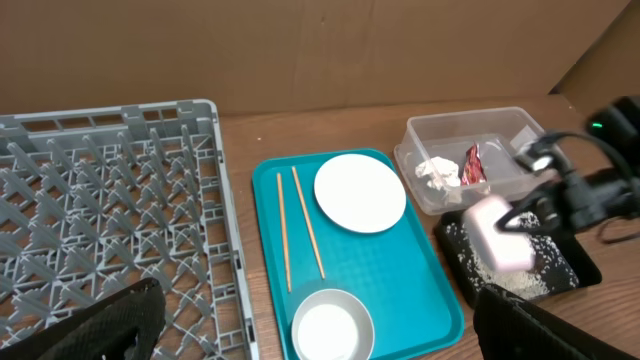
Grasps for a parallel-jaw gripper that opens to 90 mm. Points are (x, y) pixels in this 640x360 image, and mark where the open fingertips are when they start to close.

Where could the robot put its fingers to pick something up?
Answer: [[77, 208], [100, 194]]

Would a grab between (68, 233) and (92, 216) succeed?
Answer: Yes

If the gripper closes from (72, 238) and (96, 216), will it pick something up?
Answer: Yes

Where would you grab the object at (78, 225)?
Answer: [[74, 236], [95, 219]]

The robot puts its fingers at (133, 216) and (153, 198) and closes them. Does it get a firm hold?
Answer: No

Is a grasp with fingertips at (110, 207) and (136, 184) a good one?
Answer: Yes

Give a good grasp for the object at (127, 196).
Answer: [[114, 205], [134, 187]]

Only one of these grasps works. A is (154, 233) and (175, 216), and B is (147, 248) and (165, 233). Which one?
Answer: B

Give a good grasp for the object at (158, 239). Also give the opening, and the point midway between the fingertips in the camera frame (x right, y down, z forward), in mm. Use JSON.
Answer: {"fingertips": [[147, 252], [169, 233]], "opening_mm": 43, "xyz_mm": [-263, 102, 526]}

